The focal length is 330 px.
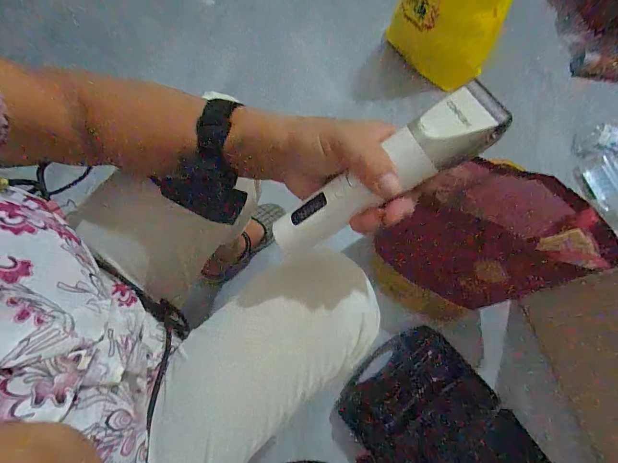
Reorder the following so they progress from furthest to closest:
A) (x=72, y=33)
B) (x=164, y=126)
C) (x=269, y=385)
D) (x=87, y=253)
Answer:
1. (x=269, y=385)
2. (x=87, y=253)
3. (x=164, y=126)
4. (x=72, y=33)

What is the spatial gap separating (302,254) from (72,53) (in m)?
0.204

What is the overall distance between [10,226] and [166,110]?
0.444ft

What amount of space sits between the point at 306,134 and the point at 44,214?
0.645ft

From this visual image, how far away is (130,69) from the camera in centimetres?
18.0

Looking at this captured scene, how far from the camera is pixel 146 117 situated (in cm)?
21.3

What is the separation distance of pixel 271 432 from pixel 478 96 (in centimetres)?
32.6

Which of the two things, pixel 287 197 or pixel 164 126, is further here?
pixel 287 197

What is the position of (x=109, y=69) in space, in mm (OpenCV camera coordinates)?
(-113, -91, 184)

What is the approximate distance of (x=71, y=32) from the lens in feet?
0.553

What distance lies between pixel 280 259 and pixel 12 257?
192mm

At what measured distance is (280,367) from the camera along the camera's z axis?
31.8 cm

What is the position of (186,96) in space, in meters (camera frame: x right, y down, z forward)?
(-0.071, -0.079, 0.189)

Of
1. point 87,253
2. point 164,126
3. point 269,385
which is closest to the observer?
point 164,126

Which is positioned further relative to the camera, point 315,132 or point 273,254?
point 273,254

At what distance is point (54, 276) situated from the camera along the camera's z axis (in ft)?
0.792

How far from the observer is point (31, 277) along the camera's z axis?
232 mm

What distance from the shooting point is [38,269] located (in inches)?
9.23

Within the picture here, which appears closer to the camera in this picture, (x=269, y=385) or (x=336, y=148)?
(x=336, y=148)

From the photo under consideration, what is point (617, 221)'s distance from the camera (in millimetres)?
845

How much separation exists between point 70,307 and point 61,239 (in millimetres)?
52

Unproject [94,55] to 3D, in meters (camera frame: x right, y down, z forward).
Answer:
(-0.116, -0.095, 0.177)

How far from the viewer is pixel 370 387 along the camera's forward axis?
0.683m
